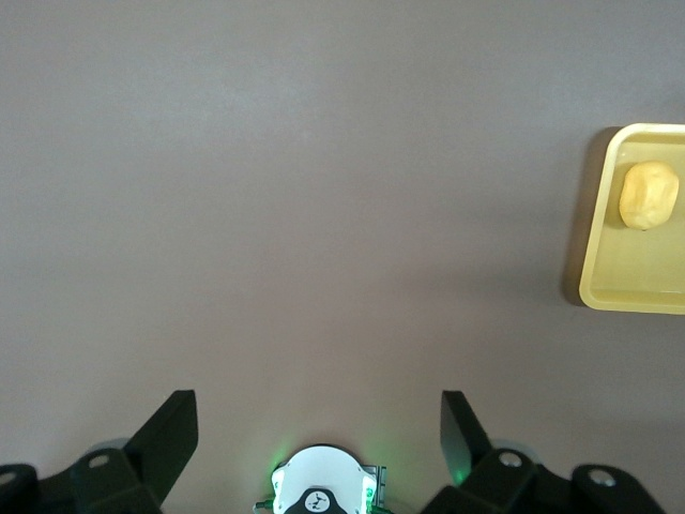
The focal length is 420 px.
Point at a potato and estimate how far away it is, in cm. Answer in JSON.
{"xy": [650, 195], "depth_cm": 54.8}
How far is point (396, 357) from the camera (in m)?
0.670
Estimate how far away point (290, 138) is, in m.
0.597
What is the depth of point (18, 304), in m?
0.699
